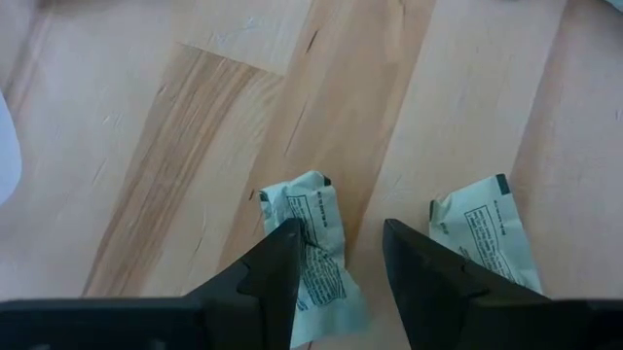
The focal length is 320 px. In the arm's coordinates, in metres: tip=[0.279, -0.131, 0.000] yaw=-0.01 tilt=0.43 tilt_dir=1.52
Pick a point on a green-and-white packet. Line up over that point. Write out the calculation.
Green-and-white packet: pixel (332, 314)
Spot straight below the gripper: (343, 232)
Error right in the picture ≈ -0.005 m
Error up in the picture ≈ -0.028 m
Picture right, in the arm's axes = (cos(yaw), sin(yaw)) = (cos(-0.01), sin(-0.01)) = (1.000, -0.010)
Picture up, in the arm's axes = (-sin(yaw), cos(yaw)) = (0.010, 1.000)
Move = error right · picture right + error up · picture up = -0.005 · (1.000, -0.010) + (-0.028) · (0.010, 1.000) = (-0.005, -0.028) m
Target = tip + move = (0.279, -0.131) + (-0.005, -0.028) = (0.274, -0.159) m
Length of the move = √((-0.005)² + (-0.028)²) = 0.028 m
Already lined up (within 0.02 m)? 0.028 ≥ 0.02, so no
